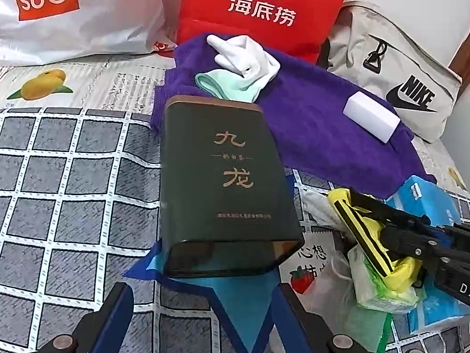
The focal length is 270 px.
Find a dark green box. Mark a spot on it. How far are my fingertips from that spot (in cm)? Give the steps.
Where the fingertips would meet: pixel (201, 289), depth ≈ 13.1 cm
Dark green box: pixel (228, 212), depth ≈ 14.6 cm
Forward = object depth - fingertip depth = 14.6 - 13.1 = 1.5 cm
Right of the fingertips ≈ 1.4 cm
Down from the fingertips ≈ -3.7 cm
Total distance = sqrt(forward^2 + right^2 + down^2) = sqrt(1.5^2 + 1.4^2 + (-3.7)^2) = 4.2 cm
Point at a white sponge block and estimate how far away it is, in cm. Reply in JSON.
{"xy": [363, 110], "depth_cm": 31.8}
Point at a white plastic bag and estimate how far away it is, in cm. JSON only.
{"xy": [104, 3], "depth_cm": 22.4}
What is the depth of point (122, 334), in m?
0.095
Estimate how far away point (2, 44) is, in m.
0.247
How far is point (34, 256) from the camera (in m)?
0.169
